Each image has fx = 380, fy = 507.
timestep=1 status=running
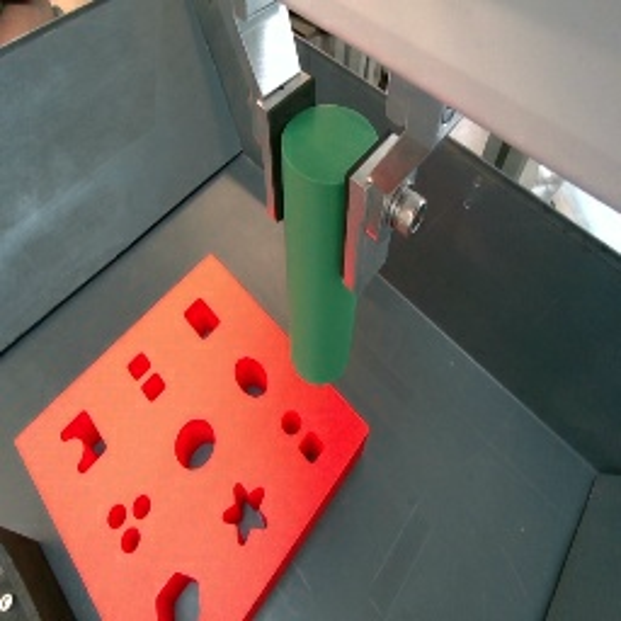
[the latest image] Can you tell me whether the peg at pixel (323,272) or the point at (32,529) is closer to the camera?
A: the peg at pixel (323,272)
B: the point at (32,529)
A
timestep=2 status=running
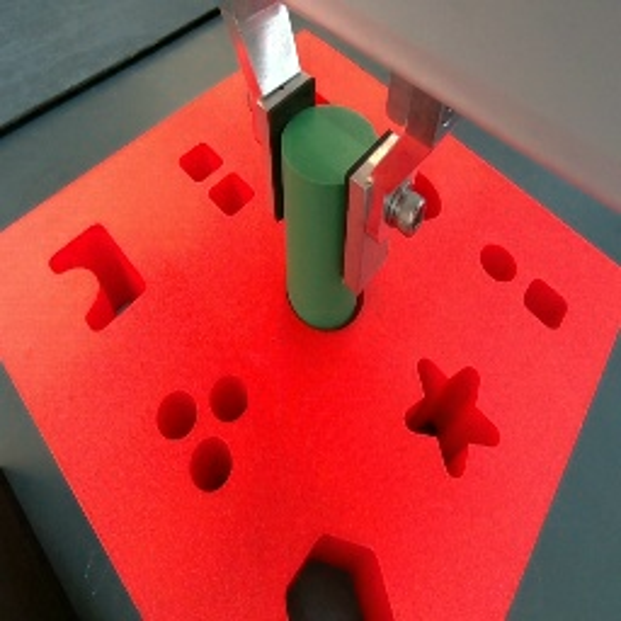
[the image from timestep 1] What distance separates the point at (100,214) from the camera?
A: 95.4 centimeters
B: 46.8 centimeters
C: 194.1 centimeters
B
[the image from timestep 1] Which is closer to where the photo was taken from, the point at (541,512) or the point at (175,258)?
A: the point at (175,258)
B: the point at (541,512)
B
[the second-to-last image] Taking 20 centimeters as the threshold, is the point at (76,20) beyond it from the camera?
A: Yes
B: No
A
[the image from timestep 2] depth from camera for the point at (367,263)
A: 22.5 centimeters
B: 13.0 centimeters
B
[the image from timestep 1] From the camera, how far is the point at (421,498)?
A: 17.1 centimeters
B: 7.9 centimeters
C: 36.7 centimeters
C
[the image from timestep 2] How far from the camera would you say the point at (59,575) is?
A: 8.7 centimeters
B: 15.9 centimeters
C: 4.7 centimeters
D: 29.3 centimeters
B
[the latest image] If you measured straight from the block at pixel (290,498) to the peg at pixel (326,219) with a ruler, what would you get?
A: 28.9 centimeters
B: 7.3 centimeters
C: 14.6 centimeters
B
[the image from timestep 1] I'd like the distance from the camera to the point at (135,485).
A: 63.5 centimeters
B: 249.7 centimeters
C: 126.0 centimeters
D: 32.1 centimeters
D
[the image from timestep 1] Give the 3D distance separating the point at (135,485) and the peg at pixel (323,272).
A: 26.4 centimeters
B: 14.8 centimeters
A
